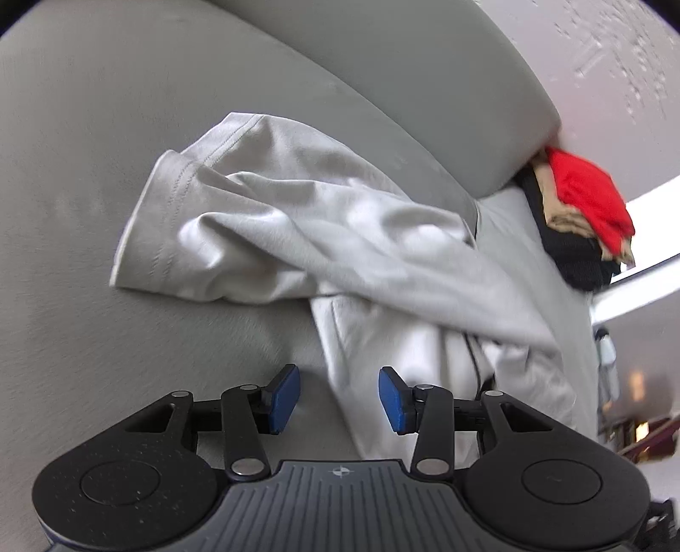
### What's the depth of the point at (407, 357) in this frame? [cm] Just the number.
17

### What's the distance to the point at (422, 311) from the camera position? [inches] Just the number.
7

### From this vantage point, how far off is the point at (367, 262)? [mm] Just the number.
169

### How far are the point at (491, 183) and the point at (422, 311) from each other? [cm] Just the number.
43

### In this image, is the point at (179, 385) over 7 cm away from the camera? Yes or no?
Yes

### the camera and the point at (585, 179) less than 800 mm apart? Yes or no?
Yes

